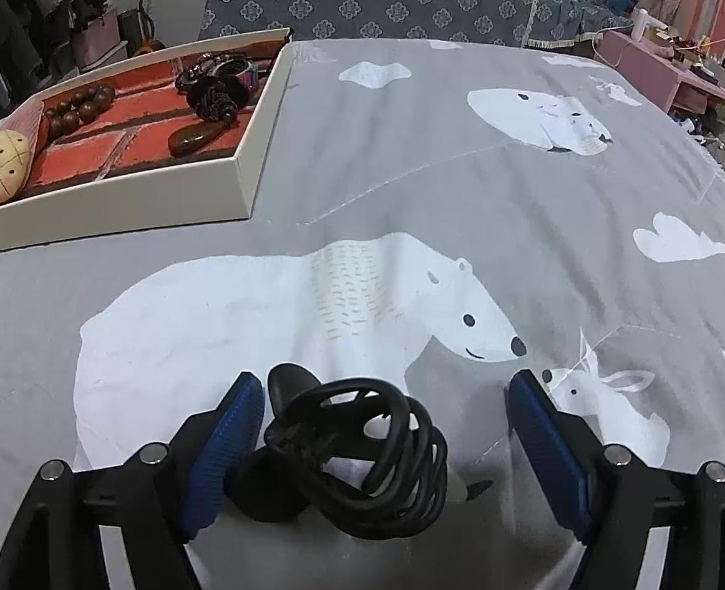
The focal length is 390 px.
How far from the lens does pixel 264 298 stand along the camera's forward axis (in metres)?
0.148

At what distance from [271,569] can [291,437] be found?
0.048 meters

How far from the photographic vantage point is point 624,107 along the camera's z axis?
26.0cm

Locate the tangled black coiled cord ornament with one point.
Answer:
[358,449]

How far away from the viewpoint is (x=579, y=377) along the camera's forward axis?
0.397 feet

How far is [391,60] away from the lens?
30.1cm

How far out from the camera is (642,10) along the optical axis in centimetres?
99.8

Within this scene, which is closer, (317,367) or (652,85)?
(317,367)

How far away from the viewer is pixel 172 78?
0.310m

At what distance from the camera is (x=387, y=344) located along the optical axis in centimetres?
13.2

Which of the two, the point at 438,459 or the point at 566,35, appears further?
the point at 566,35

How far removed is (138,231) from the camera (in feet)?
0.574

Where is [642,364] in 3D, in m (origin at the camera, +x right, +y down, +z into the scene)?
(0.109, 0.029, 0.120)

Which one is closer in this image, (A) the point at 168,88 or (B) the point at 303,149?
(B) the point at 303,149

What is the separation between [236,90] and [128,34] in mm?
3233

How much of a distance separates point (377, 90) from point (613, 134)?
183mm

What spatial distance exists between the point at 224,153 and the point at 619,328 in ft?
0.751

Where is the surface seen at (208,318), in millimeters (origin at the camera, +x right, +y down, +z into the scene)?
(-60, 10, 142)
